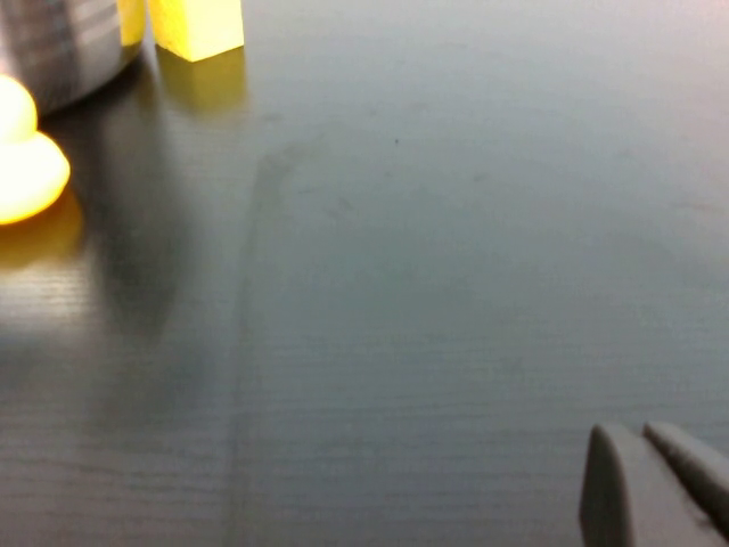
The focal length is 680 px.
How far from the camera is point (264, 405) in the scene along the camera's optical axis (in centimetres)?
24.2

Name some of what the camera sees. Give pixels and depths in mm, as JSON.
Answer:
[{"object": "pot", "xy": [57, 47], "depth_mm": 335}]

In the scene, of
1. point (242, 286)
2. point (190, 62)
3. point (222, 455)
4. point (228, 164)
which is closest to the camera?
point (222, 455)

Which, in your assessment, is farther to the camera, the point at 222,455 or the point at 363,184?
the point at 363,184

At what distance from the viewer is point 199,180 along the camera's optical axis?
1.084 ft

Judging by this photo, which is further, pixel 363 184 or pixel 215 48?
pixel 215 48

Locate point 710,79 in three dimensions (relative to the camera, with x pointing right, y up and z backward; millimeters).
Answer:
(249, 141, -483)

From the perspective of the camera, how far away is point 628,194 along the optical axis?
370 mm

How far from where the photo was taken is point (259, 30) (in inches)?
18.70

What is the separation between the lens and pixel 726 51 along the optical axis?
1.716 feet

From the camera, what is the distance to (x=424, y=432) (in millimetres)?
248

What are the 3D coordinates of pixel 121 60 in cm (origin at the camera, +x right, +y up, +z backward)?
(-12.9, 12.2, -38.2)

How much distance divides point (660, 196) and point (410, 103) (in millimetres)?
150

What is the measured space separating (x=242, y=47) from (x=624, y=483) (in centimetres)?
41.1

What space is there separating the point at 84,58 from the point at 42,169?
0.092m

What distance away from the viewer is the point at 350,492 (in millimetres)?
227

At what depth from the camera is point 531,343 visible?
286 millimetres

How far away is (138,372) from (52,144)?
12.4 cm
